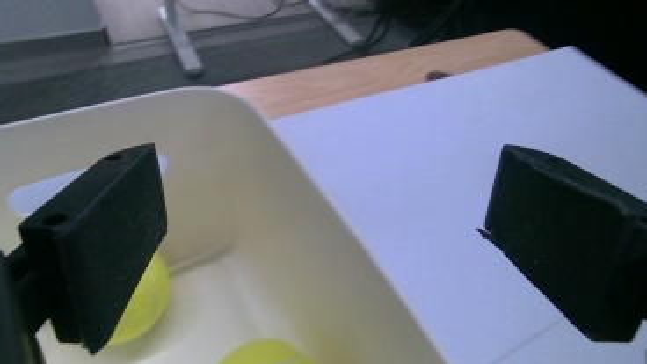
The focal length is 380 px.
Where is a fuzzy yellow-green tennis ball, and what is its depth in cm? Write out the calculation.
Location: (145, 308)
Edges: (129, 339), (166, 266)
Span in pixels = √((166 - 129)² + (339 - 266)²) = 82 px
True span ≈ 5.0 cm
Depth = focal length × true span / span in pixels = 380 × 5.0 / 82 = 23.2 cm
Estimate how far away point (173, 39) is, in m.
1.604
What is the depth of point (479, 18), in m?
1.500
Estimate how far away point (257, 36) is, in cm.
180.2
